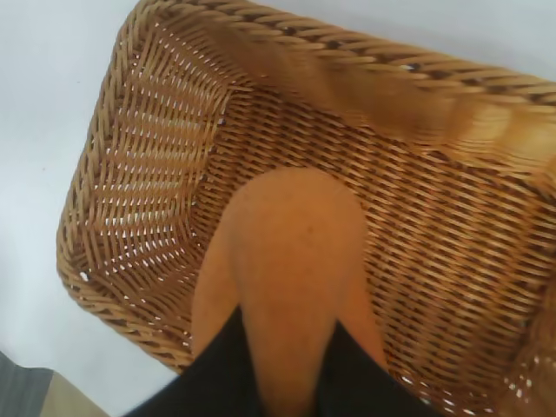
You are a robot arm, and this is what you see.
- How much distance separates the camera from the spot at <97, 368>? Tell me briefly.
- Approximately 0.351 m.
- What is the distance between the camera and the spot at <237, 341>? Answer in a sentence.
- The depth is 0.087 m.
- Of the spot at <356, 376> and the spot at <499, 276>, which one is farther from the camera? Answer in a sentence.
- The spot at <499, 276>, it's more distant.
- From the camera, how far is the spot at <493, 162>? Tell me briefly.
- 0.233 m or so.
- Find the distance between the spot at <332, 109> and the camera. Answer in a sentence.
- I'd say 0.264 m.
